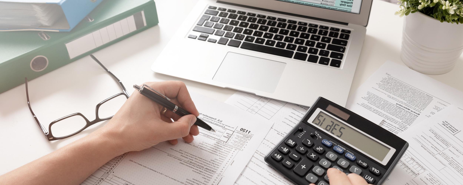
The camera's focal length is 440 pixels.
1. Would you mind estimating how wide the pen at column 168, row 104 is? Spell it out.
one centimetre
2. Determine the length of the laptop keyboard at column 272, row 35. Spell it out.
twenty-five centimetres
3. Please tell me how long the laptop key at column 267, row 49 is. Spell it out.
nine centimetres
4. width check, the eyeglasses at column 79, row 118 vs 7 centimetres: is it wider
yep
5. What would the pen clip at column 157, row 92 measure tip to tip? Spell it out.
four centimetres
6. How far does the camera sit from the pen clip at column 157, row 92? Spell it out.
fifty-eight centimetres
